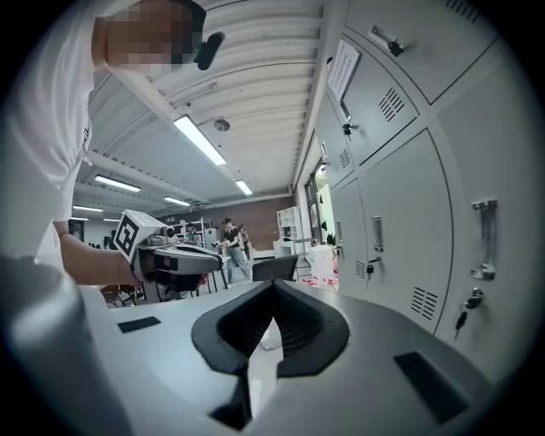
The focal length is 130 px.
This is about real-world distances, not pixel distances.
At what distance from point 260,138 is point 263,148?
0.351m

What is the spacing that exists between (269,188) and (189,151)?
9.412 feet

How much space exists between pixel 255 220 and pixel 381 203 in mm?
4378

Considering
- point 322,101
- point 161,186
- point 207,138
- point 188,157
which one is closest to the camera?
point 322,101

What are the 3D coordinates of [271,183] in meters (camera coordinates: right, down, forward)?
(-0.042, -1.146, 4.430)

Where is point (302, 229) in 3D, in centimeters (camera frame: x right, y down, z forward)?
(104.9, 46.5, 435.9)

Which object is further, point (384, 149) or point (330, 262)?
point (330, 262)

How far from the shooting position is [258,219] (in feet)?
15.035

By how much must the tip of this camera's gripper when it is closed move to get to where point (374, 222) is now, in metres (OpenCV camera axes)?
(0.326, -0.032, 0.234)

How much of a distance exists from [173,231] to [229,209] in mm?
4578

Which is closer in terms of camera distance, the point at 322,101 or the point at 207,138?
the point at 322,101

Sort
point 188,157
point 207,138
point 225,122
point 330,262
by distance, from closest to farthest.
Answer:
1. point 225,122
2. point 207,138
3. point 330,262
4. point 188,157

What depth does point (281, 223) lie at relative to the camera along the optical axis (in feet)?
14.822

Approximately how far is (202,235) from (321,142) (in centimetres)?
474.4

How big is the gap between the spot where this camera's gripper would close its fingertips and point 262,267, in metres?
1.023

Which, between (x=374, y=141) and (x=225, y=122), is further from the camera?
(x=225, y=122)

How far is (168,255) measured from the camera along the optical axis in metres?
0.156

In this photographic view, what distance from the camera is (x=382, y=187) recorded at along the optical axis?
0.285 m

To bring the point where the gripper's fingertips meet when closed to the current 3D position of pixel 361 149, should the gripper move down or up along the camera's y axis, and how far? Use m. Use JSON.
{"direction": "up", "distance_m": 0.272}

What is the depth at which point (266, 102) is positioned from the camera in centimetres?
143.2

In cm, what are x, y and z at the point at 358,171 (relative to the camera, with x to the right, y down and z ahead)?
(30.2, -15.7, 39.1)

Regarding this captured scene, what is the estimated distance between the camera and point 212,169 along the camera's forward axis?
2.951 meters

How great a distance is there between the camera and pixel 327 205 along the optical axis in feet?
9.201

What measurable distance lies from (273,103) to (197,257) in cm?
209.2

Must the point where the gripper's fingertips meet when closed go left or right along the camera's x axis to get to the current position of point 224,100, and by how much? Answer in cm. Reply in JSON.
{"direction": "left", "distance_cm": 62.3}

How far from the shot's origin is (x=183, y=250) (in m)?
0.201

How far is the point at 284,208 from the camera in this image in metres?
4.625
